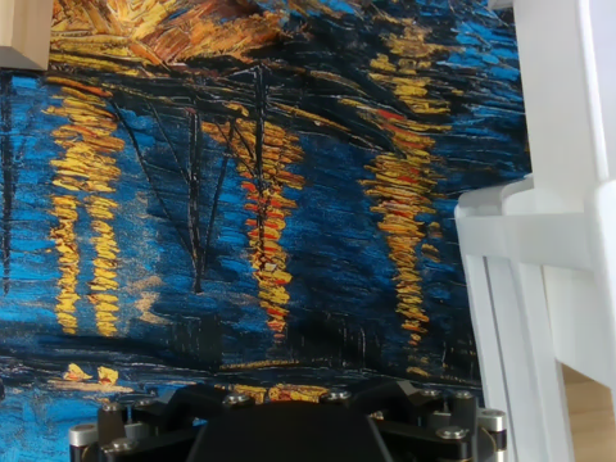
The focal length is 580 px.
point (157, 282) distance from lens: 442 mm
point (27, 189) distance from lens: 437 mm
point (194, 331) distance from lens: 443 mm
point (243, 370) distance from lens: 445 mm
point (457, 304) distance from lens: 455 mm
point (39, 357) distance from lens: 439 mm
